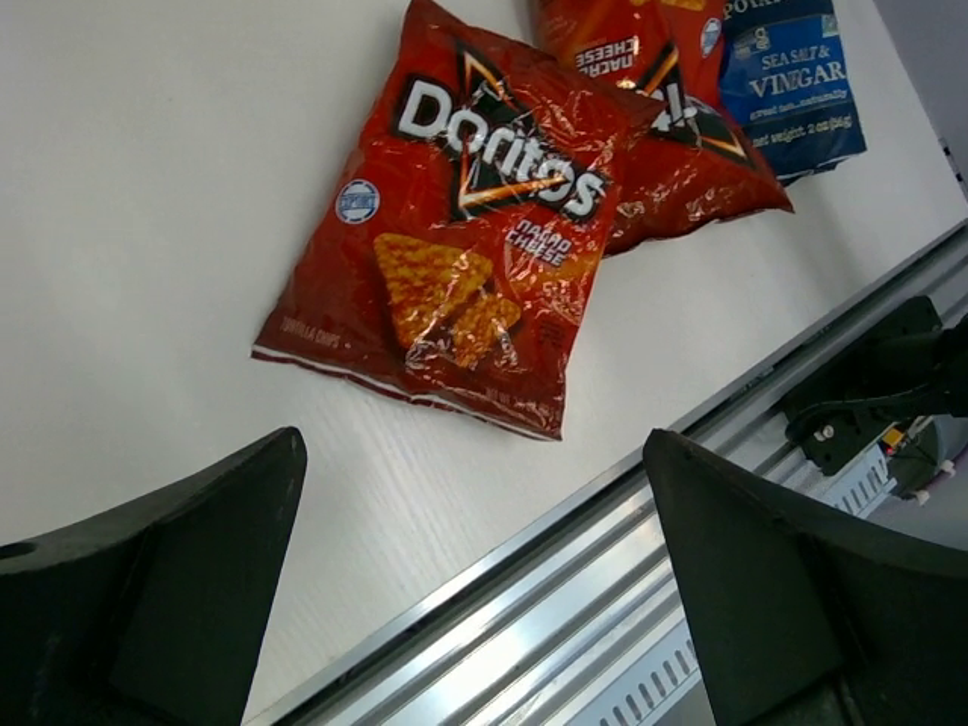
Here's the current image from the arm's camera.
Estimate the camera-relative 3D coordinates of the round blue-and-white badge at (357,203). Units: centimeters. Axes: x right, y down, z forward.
[-6.7, -8.7, 30.9]

